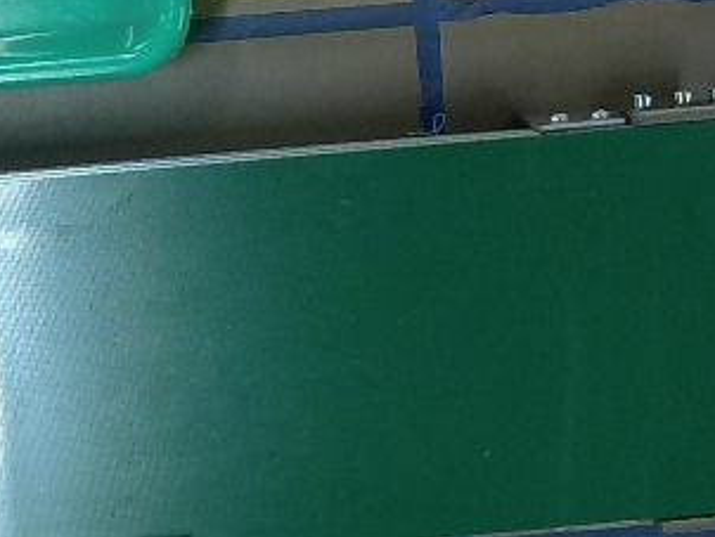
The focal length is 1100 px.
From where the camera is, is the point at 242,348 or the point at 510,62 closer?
the point at 242,348

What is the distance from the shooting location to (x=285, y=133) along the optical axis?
0.464 meters

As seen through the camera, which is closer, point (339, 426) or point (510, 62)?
point (339, 426)

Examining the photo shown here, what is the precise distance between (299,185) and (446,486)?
126 mm

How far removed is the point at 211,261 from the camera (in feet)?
1.332

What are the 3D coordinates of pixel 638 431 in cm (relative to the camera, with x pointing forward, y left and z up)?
(41.2, -10.5, -6.1)

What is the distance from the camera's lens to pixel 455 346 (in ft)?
1.341

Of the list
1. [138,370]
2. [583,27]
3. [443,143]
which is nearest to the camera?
[443,143]

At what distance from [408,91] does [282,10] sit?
0.062 meters

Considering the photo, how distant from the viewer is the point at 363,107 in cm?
46.0

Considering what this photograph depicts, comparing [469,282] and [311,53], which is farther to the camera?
[311,53]

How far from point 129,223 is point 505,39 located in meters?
0.170

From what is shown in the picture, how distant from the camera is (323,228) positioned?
1.314 ft

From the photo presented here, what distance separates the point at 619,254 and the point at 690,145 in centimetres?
4.7

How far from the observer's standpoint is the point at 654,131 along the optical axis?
1.263 feet

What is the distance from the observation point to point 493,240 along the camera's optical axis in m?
0.398

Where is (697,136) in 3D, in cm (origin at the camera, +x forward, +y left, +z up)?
(38.5, -12.1, 4.7)

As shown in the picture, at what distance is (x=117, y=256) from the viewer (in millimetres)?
407

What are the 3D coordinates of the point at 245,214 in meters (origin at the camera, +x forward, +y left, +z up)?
(0.401, 0.040, 0.020)

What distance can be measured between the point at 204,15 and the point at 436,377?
177 mm

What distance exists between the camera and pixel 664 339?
40.4 cm

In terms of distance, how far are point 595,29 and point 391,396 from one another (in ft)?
0.566

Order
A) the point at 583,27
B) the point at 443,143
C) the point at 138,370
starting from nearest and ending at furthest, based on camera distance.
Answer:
1. the point at 443,143
2. the point at 138,370
3. the point at 583,27
